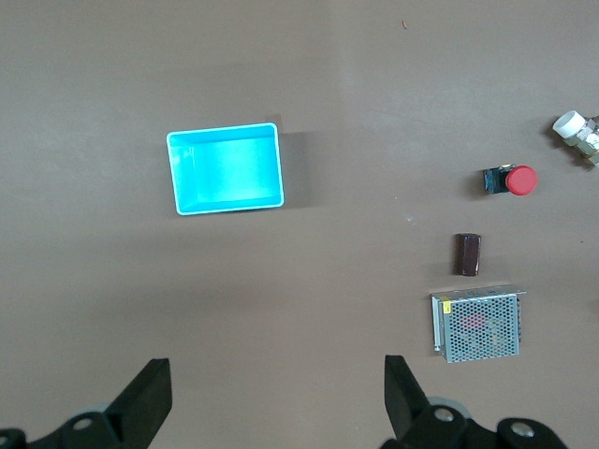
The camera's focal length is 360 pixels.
Which way, up or down in the wrist camera picture, should the jaws move so they point straight at the red button at [520, 181]?
Up
Figure out whether the red button at [520, 181] lies left or right of the hand.
Right
How far forward of the tool tip is the red button at [520, 181], along the tool axis? No need to be exact.
0.31 meters
